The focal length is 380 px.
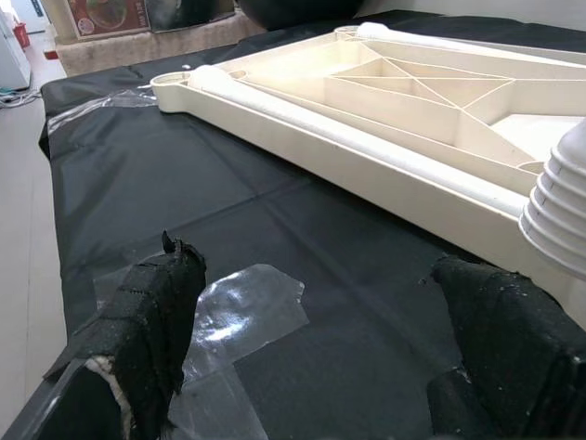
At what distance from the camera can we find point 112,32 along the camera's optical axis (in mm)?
939

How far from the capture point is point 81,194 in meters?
0.337

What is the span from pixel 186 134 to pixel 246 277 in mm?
245

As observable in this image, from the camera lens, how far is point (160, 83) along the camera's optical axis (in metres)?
0.487

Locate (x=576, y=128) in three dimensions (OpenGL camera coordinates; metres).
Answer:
(0.092, 0.030, -0.120)

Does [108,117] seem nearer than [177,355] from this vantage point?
No

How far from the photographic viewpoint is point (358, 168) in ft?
0.917

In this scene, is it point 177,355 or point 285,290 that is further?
point 285,290

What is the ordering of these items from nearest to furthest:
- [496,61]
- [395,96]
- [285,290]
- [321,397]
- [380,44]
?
[321,397] → [285,290] → [395,96] → [496,61] → [380,44]

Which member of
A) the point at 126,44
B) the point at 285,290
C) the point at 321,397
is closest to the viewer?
the point at 321,397

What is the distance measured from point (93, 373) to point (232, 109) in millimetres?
358

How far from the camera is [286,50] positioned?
548mm

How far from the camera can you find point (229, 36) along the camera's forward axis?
1.017 metres

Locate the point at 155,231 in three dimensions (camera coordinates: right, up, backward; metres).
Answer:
(-0.103, -0.009, -0.284)

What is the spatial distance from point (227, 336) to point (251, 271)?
0.048 m

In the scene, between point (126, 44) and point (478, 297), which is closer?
point (478, 297)

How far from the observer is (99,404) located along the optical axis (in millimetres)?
59

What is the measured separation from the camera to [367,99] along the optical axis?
39.7cm

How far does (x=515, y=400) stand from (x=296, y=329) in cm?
14.1

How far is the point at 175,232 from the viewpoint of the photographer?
0.281m

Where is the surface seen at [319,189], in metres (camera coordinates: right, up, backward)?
(0.021, 0.025, -0.308)

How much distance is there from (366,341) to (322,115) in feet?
0.761

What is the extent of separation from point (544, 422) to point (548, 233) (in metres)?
0.085
